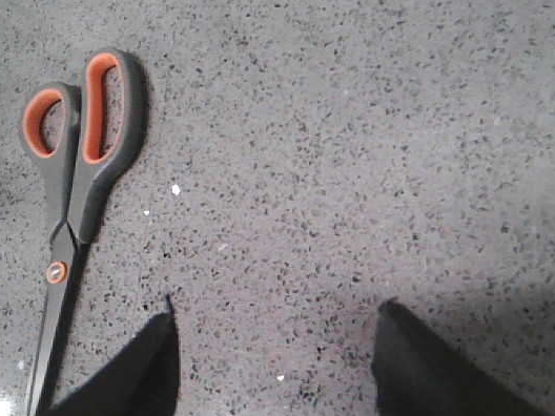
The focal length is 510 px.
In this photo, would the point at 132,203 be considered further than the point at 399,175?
Yes

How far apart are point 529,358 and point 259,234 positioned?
109mm

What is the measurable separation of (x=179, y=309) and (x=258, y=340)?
41 mm

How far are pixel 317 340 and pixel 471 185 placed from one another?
81 mm

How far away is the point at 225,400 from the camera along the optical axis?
8.01 inches

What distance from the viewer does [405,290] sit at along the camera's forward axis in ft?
0.62

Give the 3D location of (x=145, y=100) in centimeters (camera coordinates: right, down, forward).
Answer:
(-6.9, -5.6, 26.8)

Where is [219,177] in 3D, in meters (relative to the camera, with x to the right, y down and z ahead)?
(-0.027, -0.014, 0.236)

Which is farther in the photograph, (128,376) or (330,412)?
(330,412)

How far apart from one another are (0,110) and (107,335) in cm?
16.7

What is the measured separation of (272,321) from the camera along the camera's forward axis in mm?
205

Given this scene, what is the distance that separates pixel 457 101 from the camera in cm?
20.1

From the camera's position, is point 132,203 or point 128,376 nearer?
point 128,376

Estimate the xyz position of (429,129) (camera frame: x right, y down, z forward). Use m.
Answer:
(0.060, -0.031, 0.202)

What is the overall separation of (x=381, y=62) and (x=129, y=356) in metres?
0.17

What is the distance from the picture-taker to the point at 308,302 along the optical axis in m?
0.20

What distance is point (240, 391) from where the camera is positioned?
0.20m

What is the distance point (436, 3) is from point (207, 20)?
0.12m

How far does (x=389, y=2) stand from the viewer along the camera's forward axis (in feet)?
0.75

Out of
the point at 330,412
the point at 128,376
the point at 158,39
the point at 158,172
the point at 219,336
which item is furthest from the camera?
the point at 158,39

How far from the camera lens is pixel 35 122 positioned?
0.952 feet

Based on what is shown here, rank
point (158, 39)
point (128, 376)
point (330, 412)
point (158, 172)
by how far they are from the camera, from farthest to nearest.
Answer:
point (158, 39) > point (158, 172) > point (330, 412) > point (128, 376)

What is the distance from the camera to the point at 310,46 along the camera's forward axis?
237 millimetres
